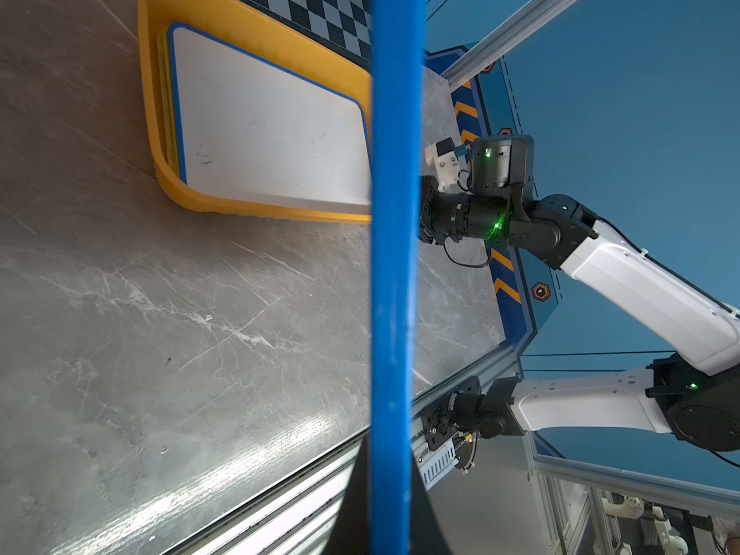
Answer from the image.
| z offset point <546, 51> from point <109, 385> | 15.6 inches |
| distance from camera to point <20, 27> | 12.0 inches |
| point <731, 440> depth estimate | 11.7 inches |
| depth at point <474, 178> | 15.5 inches |
| lens-to-point <665, 292> distance | 12.3 inches |
| spatial distance point <731, 440> to point <20, 27> | 31.0 inches |
| point <206, 188> camera distance | 14.4 inches |
